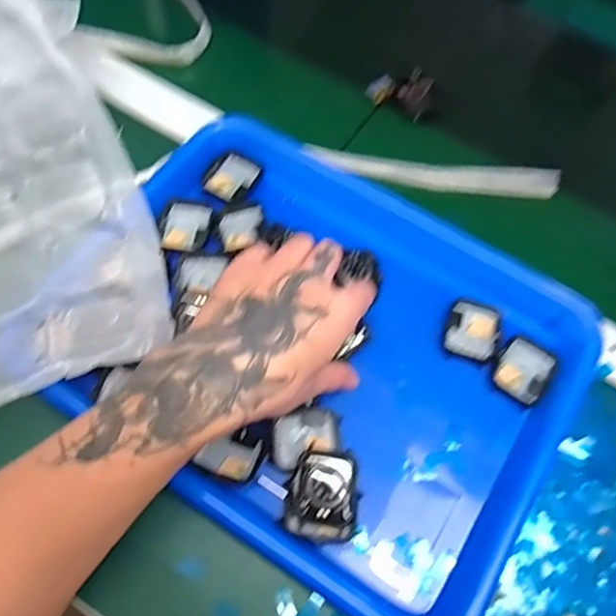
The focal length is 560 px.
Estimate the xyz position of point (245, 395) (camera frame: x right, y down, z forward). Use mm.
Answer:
(-30, 42, 272)

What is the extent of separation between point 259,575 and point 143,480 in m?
0.11

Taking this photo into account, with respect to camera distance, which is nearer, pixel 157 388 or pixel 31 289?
pixel 157 388

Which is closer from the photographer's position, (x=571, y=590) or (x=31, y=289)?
(x=571, y=590)

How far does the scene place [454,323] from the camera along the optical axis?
39.4 centimetres

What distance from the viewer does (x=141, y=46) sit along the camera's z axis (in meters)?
0.49

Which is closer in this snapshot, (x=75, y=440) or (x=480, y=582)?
(x=75, y=440)

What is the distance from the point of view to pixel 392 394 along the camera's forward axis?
37.3 centimetres

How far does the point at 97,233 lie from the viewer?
0.37 m

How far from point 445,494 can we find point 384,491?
4.1 centimetres

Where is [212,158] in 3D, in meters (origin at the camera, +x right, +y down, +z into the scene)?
(-0.073, -0.115, 0.437)

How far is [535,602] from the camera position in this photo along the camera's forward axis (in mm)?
323

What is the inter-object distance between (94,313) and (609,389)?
1.155 feet

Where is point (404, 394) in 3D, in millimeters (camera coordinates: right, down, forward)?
(65, 58, 374)

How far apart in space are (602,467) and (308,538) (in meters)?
0.20

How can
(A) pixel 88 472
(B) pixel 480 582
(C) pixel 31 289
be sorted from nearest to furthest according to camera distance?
(A) pixel 88 472, (B) pixel 480 582, (C) pixel 31 289

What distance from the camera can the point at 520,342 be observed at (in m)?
0.39

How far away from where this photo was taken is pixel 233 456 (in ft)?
1.14

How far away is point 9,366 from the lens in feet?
1.14

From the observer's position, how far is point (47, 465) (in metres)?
0.28

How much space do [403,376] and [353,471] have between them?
77mm

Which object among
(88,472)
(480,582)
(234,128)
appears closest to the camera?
(88,472)

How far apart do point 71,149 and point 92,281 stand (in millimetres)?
89
